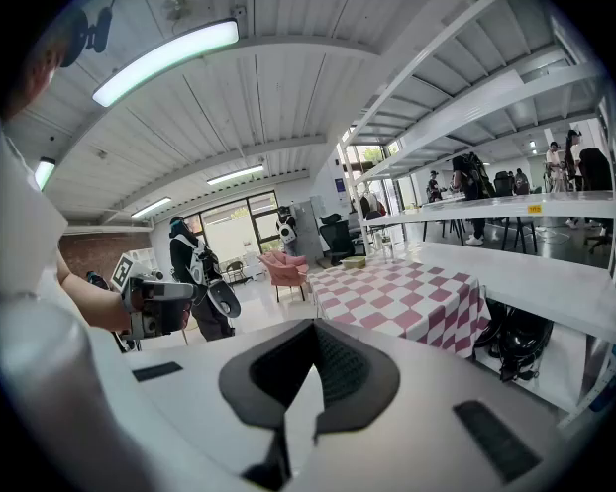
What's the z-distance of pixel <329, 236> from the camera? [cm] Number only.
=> 216
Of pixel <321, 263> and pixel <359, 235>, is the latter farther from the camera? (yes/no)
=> yes
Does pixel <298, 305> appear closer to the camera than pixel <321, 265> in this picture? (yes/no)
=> yes
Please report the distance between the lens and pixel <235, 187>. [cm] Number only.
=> 416
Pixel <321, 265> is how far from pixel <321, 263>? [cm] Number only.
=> 9
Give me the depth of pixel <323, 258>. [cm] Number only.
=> 423
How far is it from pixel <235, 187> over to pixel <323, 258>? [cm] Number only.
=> 341
